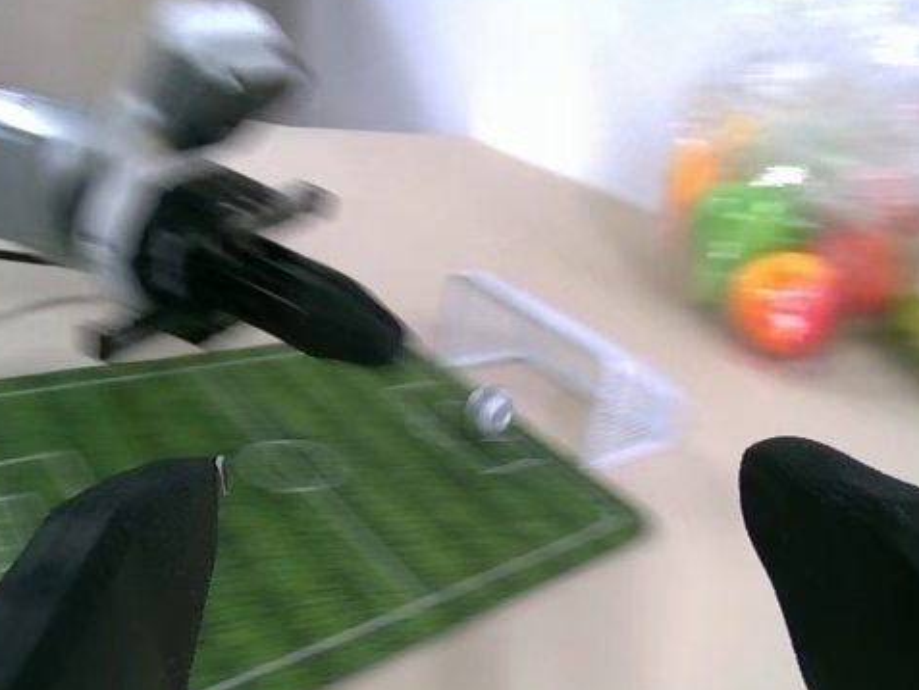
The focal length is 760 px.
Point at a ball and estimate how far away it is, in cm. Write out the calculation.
Location: (490, 407)
Edges: (490, 386), (490, 436)
Size in pixels = 436 - 386 = 50 px
True size ~ 2.5 cm
Depth = focal length * true size / size in pixels = 760 * 2.5 / 50 = 38.0 cm
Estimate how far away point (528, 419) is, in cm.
38.8
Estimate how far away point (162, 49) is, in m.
0.26
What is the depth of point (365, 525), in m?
0.28
